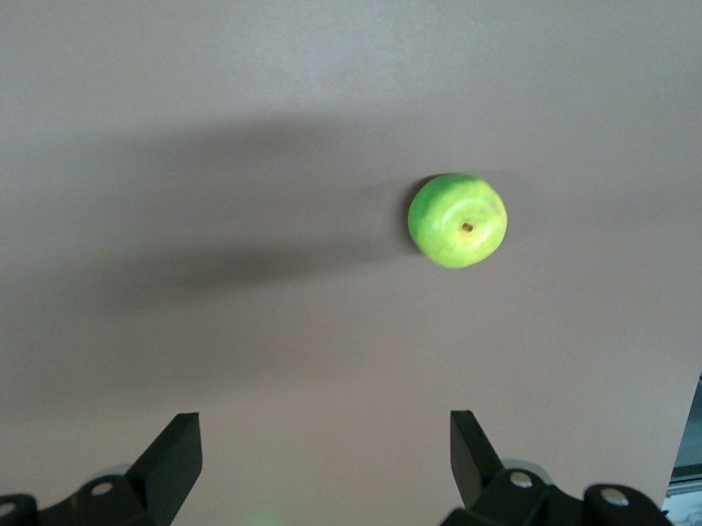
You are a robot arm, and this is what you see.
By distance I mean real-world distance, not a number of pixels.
The segment joining the spot at pixel 219,425 and the spot at pixel 544,111 has a length of 466 millimeters.
From the viewpoint of this photo, the spot at pixel 219,425 is 476 millimeters away.
The estimated depth of the spot at pixel 330,189 from the camera is 391 millimeters.
The camera sees the spot at pixel 320,66 at a depth of 352 millimeters.
The distance between the lens and the spot at pixel 533,433 is 530 millimeters.
The Euclidean distance from the spot at pixel 587,329 to the spot at pixel 533,433 measures 153 millimeters.
The depth of the spot at pixel 544,111 is 384 millimeters.
The distance between the lens and the spot at pixel 77,231 is 381 millimeters.
